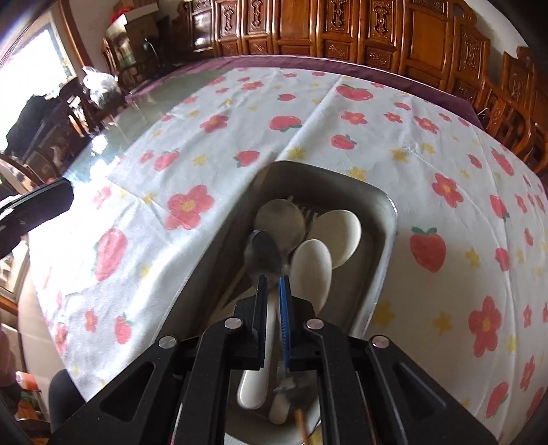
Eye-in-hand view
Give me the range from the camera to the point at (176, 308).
5.1 in
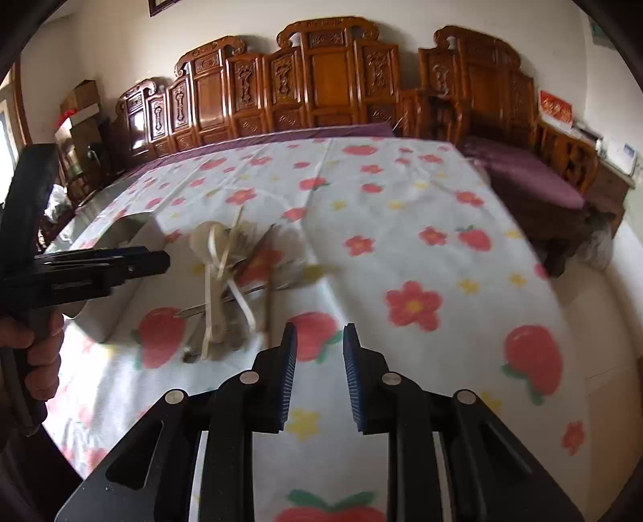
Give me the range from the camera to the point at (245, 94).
41.5 in
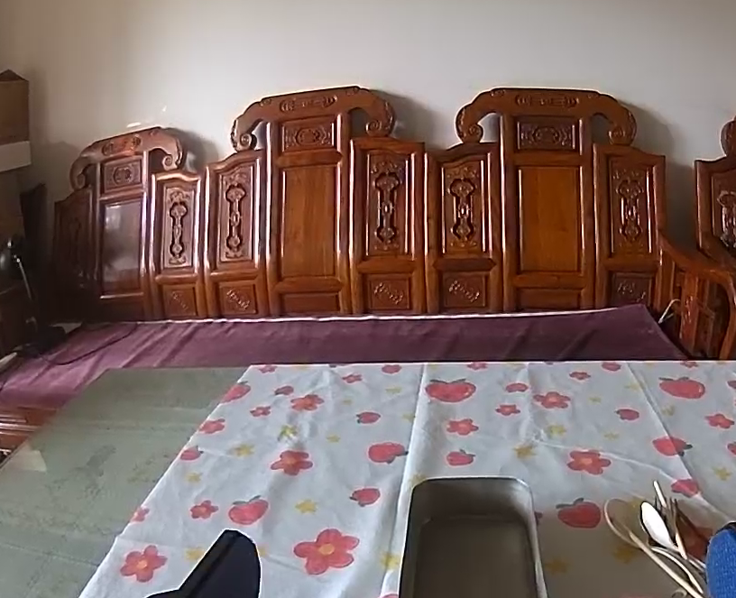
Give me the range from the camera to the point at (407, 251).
63.2 in
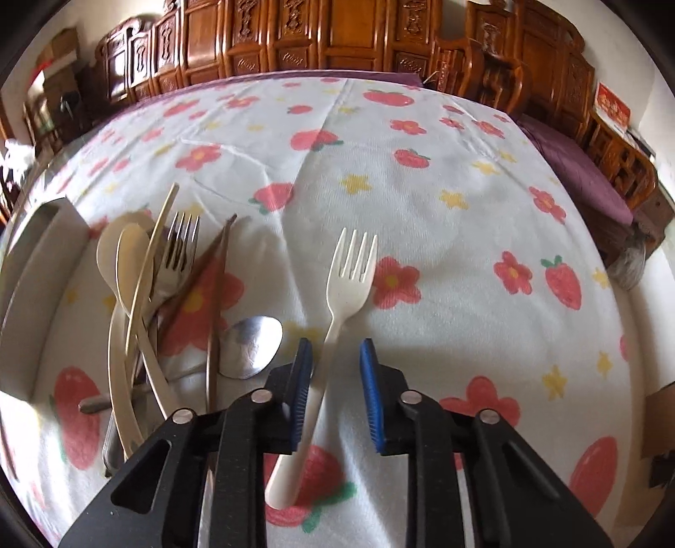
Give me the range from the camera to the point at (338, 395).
4.6 in
